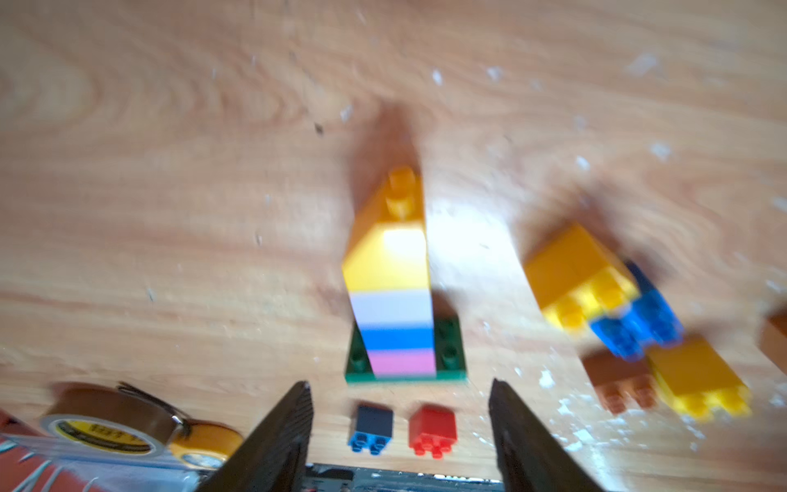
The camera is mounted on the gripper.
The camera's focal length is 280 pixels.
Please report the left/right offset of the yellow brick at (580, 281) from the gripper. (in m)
Right: 0.072 m
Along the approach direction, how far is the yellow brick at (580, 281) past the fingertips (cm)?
2.8 cm
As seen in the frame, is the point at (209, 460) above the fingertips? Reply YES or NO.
NO
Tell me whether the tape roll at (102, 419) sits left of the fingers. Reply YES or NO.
YES
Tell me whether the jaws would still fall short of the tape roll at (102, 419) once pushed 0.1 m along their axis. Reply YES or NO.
NO
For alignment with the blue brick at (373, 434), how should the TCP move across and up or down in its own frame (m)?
Left: 0.020 m, down: 0.145 m
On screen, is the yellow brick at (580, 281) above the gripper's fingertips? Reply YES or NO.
YES
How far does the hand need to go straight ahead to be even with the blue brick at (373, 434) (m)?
0.069 m
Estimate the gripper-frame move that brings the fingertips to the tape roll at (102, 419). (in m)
Left: 0.239 m, down: 0.135 m, forward: 0.075 m
